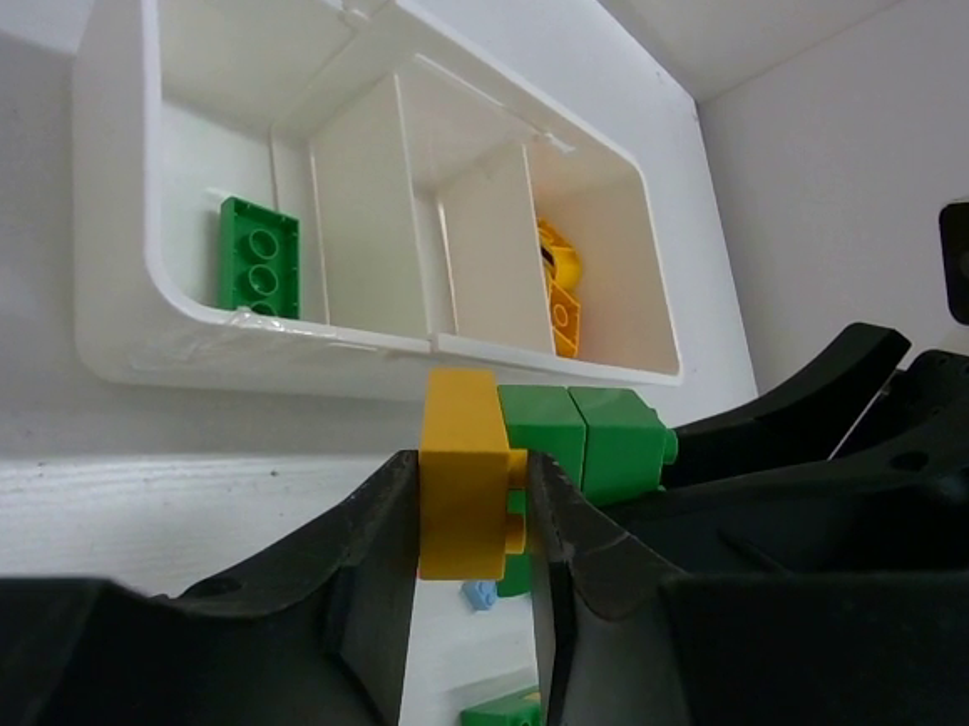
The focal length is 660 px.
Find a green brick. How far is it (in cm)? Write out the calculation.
Location: (258, 238)
Edge pixels: (221, 257), (298, 257)
Span in pixels = 298 − 221 = 77 px
Actual span ≈ 3.3 cm
Depth = focal length × actual span / span in pixels = 660 × 3.3 / 77 = 28.3 cm
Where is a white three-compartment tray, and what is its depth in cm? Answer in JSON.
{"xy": [322, 104], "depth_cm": 28.9}
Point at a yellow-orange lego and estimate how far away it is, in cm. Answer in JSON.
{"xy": [469, 467], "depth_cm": 13.8}
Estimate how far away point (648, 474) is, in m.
0.160
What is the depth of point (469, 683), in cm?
31.9
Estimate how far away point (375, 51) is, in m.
0.264
